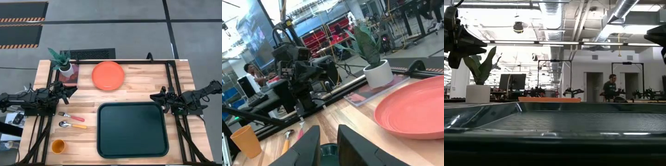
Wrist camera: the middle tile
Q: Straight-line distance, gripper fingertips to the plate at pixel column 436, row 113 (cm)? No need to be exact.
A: 40 centimeters
